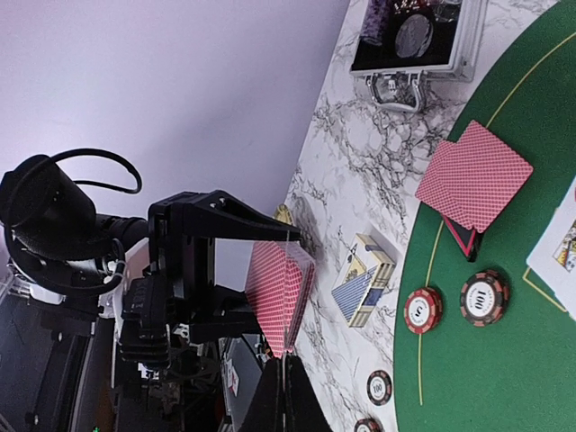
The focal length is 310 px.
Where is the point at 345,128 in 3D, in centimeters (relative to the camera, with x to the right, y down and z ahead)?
(10.1, -13.5, 46.8)

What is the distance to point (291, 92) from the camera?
2.006 feet

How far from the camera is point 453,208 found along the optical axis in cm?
23.1

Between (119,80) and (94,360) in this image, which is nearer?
(119,80)

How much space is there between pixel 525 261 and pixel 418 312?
10.9 cm

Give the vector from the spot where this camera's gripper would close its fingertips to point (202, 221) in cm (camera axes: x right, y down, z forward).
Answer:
(-5.2, -4.7, 10.3)

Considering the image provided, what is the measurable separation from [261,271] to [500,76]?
258 mm

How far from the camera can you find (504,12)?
191mm

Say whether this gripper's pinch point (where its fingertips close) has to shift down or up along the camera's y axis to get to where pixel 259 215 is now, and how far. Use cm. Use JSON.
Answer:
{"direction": "up", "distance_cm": 5.1}

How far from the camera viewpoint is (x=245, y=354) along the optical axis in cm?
75.9

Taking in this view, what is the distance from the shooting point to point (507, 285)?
17.8cm

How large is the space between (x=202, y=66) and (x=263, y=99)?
0.465ft

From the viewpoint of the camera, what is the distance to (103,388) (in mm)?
3910

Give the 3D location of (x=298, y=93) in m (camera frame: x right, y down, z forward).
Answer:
(0.037, -0.252, 0.615)

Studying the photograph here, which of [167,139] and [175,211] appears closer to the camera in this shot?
[175,211]

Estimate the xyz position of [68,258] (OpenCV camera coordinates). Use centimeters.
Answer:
(-15.8, 3.3, 19.4)

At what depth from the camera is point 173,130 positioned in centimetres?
59.8

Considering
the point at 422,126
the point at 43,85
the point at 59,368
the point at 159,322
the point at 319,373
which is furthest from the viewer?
the point at 59,368

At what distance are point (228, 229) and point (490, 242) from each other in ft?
0.645

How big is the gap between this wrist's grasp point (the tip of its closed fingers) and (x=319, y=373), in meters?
0.363

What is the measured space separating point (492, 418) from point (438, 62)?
0.985ft

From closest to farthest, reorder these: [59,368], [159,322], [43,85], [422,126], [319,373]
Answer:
[159,322]
[422,126]
[319,373]
[43,85]
[59,368]

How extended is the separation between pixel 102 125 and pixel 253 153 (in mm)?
333

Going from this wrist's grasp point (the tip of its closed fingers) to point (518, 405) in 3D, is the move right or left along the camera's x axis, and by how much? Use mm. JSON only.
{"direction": "right", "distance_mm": 162}

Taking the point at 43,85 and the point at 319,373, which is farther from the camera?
the point at 43,85

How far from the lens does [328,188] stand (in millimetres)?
490

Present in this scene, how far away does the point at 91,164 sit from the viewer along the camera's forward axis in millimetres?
584
